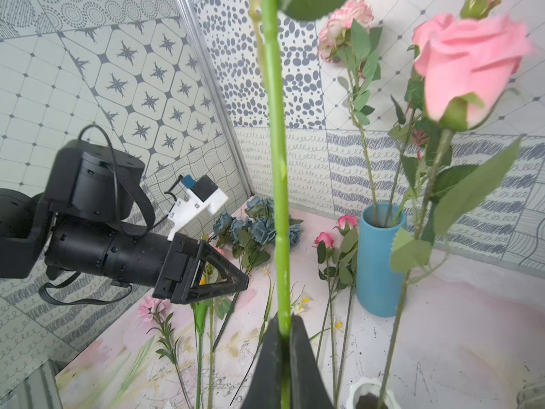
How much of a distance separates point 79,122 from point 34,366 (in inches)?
21.72

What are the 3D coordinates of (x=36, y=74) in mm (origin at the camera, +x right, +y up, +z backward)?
(-476, 245, -475)

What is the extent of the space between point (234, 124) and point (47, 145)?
0.495 m

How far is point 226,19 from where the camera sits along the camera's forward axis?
0.615 meters

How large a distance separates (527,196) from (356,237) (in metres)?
0.325

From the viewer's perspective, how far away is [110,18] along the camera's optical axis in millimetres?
544

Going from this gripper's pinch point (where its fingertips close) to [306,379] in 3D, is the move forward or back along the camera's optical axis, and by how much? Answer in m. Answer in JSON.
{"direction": "back", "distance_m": 0.032}

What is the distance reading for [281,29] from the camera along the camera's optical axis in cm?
53.8

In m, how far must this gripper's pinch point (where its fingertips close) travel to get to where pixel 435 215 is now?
0.123

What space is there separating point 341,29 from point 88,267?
0.445 meters

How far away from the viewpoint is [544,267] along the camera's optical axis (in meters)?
0.456

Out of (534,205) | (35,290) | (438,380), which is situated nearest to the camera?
(438,380)

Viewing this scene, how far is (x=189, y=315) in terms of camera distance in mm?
586

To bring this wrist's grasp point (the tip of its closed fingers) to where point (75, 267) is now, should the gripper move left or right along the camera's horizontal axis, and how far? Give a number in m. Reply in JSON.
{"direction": "left", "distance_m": 0.201}

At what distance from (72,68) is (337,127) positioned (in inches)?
24.35

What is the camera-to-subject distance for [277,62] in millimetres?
60

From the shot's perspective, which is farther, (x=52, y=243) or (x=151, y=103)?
(x=151, y=103)

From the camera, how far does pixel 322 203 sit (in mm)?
765

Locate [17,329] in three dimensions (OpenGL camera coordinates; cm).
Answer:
(-56.7, -26.0, -53.8)

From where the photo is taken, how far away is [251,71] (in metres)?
0.658

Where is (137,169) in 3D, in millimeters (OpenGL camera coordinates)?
(-143, 34, -248)

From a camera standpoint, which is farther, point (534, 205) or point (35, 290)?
point (35, 290)

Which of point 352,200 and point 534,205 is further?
point 352,200

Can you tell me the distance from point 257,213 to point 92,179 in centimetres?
54.8

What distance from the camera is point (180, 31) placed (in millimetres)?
670

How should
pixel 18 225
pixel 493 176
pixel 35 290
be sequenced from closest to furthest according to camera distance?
1. pixel 493 176
2. pixel 18 225
3. pixel 35 290

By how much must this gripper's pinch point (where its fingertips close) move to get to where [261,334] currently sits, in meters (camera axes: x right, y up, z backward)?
(-0.027, -0.206, -0.391)
